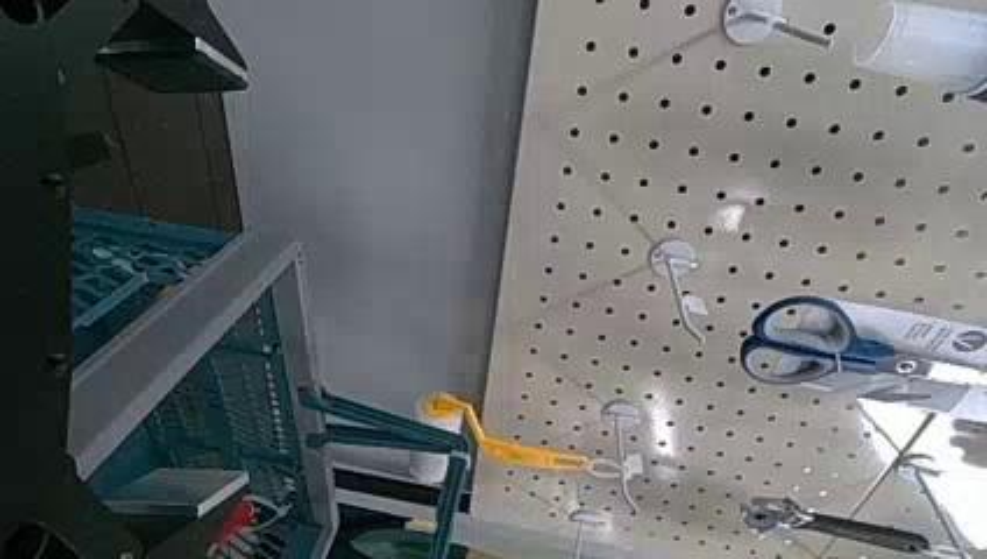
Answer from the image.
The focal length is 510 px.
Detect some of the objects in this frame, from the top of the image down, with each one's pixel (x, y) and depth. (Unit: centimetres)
white cylinder: [922, 43], 23.2 cm
white pegboard: [676, 182], 37.7 cm
metal pegboard hook: [671, 259], 40.5 cm
blue-handled scissors: [806, 338], 32.8 cm
yellow plastic tool: [441, 406], 42.8 cm
teal plastic crate: [233, 411], 37.7 cm
metal pegboard hook: [625, 415], 49.5 cm
metal pegboard hook: [911, 466], 47.6 cm
white cylinder: [431, 469], 44.8 cm
metal pegboard hook: [585, 520], 58.5 cm

